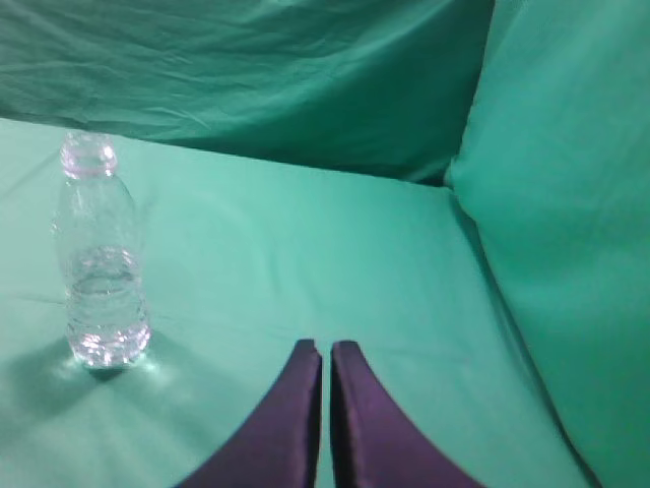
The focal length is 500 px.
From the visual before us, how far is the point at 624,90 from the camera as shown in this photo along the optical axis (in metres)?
0.34

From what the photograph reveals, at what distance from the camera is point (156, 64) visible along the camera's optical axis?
687 millimetres

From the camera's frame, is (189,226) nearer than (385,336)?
No

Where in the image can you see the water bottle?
(102, 266)

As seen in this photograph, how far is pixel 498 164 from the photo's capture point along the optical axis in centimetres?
52.3

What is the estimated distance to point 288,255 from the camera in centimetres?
52.7

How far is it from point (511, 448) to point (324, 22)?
0.52 metres

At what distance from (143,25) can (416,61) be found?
36.4 cm

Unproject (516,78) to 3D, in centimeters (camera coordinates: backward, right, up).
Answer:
(-51.5, 19.4, 15.1)

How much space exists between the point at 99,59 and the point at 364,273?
1.576ft

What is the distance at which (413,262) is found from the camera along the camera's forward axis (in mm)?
543

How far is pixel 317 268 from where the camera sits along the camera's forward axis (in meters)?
0.52

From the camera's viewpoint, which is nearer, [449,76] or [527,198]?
[527,198]

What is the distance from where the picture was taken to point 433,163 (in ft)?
2.43

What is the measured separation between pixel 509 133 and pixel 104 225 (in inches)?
15.34

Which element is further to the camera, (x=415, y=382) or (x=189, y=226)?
(x=189, y=226)

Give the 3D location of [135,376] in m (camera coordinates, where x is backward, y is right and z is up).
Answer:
(-0.376, -0.143, -0.113)

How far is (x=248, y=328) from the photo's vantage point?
0.43 metres
